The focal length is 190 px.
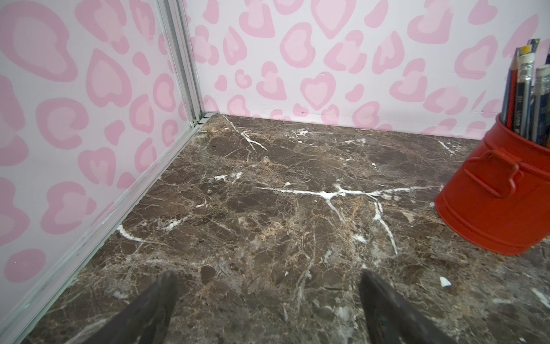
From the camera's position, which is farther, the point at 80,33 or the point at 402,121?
the point at 402,121

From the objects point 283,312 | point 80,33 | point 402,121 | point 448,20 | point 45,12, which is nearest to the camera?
point 283,312

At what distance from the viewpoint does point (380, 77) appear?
0.381m

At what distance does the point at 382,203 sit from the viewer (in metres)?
0.264

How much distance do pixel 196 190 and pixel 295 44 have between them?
31.8cm

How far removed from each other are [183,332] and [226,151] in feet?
0.806

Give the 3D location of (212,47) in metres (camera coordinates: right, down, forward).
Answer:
(-0.117, -0.247, 0.410)

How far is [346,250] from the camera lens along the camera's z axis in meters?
0.216

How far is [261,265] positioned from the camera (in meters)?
0.204

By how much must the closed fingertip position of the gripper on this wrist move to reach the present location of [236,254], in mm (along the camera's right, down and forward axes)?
(-33, 35, 118)

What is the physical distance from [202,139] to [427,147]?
1.401 feet

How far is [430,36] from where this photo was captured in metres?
0.331

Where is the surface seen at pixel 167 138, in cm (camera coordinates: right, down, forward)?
(-22.0, -6.9, 42.4)

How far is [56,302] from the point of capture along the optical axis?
18.0 centimetres

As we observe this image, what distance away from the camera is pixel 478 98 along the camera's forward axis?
1.216ft

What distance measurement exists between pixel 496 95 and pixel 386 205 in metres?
0.338

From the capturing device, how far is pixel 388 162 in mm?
326

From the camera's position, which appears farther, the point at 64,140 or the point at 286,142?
the point at 286,142

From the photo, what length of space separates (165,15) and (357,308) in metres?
0.513

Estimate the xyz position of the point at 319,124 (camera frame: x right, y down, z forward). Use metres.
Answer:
(0.113, -0.096, 0.421)

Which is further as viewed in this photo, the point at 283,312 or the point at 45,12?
the point at 45,12

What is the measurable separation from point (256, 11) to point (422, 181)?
0.395 meters

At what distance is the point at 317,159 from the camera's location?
0.333m

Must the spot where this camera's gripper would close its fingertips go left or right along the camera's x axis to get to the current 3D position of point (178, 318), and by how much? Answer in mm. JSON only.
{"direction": "left", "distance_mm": 78}

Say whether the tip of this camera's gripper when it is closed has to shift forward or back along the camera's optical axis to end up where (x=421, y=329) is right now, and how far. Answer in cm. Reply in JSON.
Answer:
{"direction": "back", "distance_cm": 3.4}

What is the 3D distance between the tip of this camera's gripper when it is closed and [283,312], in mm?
106

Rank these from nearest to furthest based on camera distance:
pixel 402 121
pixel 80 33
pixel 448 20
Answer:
pixel 80 33 → pixel 448 20 → pixel 402 121
